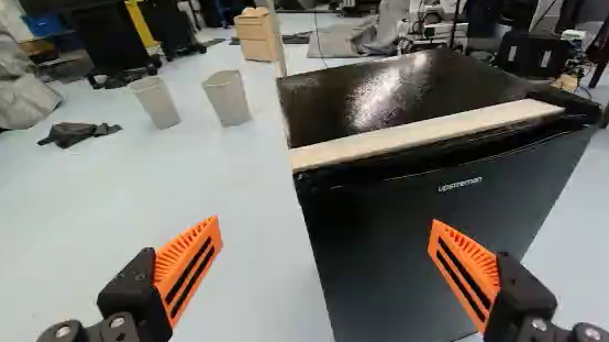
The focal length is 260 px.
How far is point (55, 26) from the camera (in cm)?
377.2
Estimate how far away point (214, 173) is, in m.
1.69
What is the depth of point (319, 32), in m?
4.51
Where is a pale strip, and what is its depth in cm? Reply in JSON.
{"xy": [428, 136], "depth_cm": 37.9}
